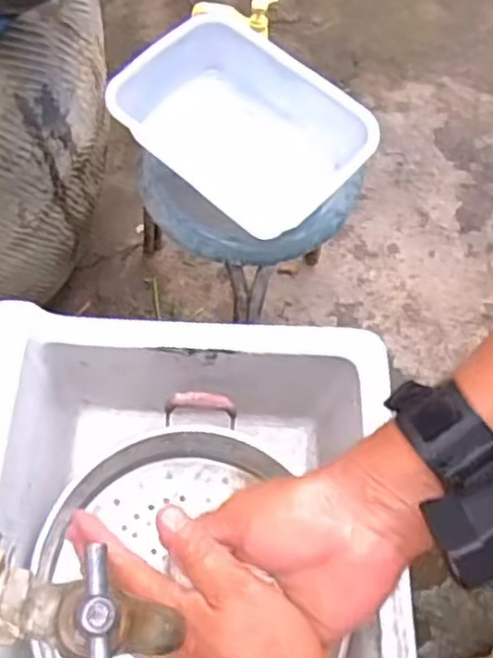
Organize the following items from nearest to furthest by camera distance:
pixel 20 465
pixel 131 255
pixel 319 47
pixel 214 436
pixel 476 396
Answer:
pixel 476 396, pixel 20 465, pixel 214 436, pixel 131 255, pixel 319 47

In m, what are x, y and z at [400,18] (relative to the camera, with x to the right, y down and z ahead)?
(0.326, -0.655, 1.467)

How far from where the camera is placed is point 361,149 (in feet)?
2.558

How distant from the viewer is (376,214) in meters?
1.315

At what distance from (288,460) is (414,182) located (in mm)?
656

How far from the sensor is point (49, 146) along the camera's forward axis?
77.3 cm

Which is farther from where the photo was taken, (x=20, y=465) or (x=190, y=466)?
(x=190, y=466)

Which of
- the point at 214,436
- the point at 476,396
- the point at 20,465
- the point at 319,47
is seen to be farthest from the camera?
the point at 319,47

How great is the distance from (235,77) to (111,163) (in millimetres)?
539

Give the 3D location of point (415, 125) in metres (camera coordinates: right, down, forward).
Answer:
(0.332, -0.398, 1.383)

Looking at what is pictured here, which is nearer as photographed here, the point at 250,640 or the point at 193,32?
the point at 250,640

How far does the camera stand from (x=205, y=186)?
92.3 centimetres

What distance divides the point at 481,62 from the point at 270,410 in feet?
3.148

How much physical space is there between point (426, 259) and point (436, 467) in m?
0.968

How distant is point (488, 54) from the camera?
4.786 feet

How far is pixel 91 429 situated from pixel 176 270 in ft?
1.363

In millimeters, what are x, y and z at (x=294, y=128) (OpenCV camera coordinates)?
(60, -248, 866)

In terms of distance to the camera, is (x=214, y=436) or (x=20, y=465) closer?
(x=20, y=465)

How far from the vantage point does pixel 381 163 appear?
4.420 ft

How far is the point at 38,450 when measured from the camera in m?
0.752

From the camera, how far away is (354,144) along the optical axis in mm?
800

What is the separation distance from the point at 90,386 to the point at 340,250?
1.966 feet

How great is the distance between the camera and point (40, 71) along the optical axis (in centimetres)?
71.3
